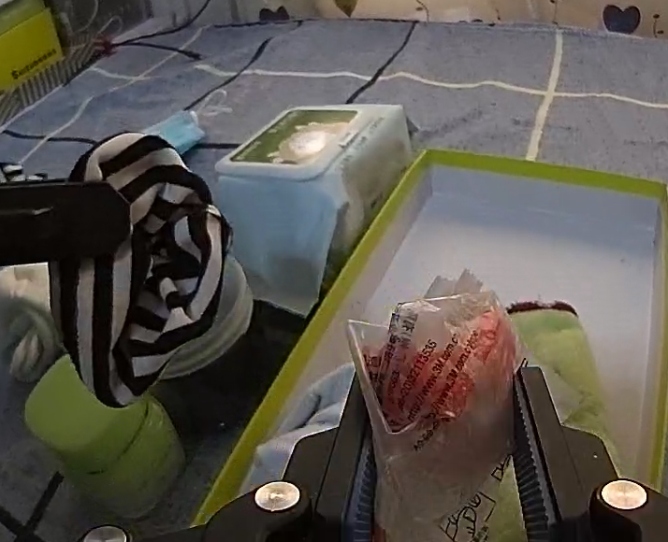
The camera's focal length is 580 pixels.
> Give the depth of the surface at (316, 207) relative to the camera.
0.278 m
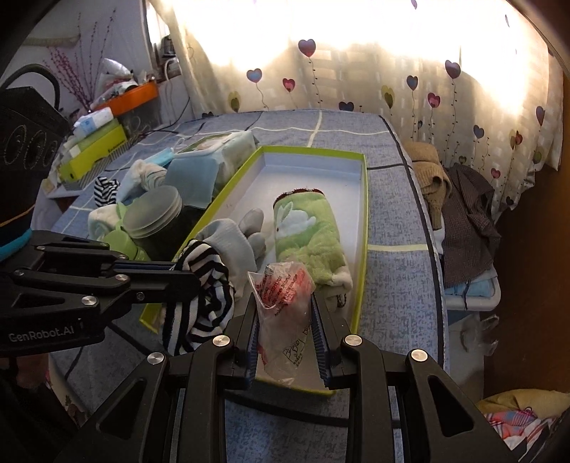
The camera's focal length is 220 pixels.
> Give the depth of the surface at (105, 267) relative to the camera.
0.096 m
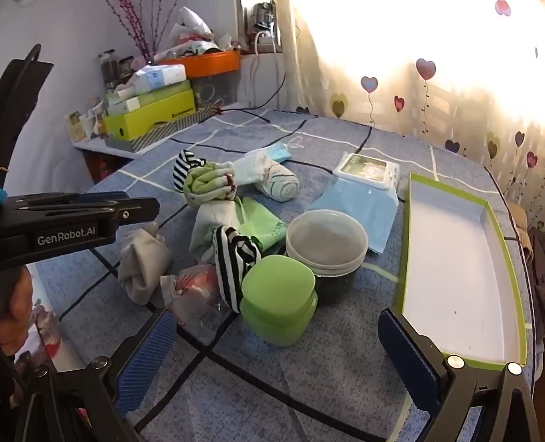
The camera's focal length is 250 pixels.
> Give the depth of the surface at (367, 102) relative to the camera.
0.572 m
